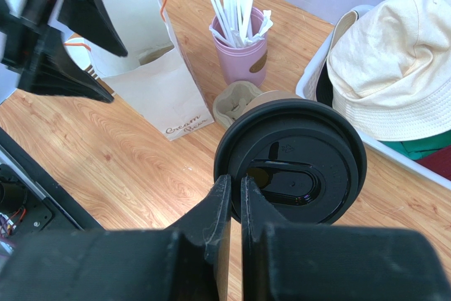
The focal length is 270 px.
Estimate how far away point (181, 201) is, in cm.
57.5
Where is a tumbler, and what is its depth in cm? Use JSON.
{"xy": [241, 53], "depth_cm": 50.1}
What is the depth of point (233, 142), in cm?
15.3
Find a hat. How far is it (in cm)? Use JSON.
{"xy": [422, 63], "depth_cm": 40.6}
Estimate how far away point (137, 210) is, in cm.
58.0
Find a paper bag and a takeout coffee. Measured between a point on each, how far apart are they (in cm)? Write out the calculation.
Paper bag: at (159, 94), depth ≈ 42.7 cm
Takeout coffee: at (291, 159), depth ≈ 14.9 cm
Offset in the image plane ≈ 17.7 cm
Depth offset = 42.7 - 14.9 = 27.8 cm
Straight-line distance = sqrt(offset in the image plane^2 + depth offset^2) = sqrt(17.7^2 + 27.8^2) = 33.0 cm
